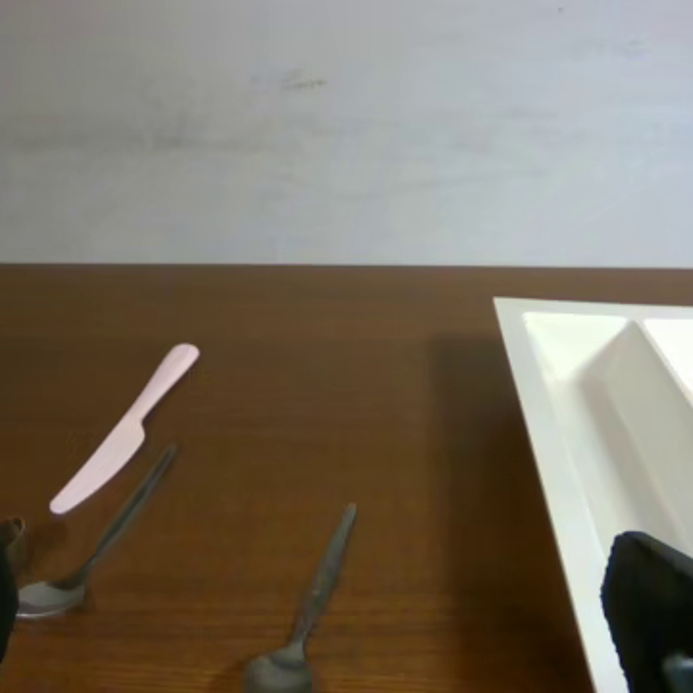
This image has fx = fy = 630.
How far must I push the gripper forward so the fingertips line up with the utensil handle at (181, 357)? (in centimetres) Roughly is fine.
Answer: 34 centimetres.
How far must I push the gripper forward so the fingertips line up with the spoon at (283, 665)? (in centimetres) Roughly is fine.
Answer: 10 centimetres.
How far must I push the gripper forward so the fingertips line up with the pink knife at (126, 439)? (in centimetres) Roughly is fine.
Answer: 25 centimetres.
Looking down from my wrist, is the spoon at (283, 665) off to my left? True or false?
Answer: True.
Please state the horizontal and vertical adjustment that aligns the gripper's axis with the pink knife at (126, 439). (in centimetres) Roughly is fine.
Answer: Left: 11 centimetres / down: 15 centimetres.
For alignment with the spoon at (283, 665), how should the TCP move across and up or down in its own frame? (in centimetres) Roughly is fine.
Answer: Left: 1 centimetre / down: 16 centimetres.
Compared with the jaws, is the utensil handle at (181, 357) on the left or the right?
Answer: Left.
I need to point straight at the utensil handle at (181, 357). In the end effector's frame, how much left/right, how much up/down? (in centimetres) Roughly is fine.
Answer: Left: 10 centimetres / down: 14 centimetres.
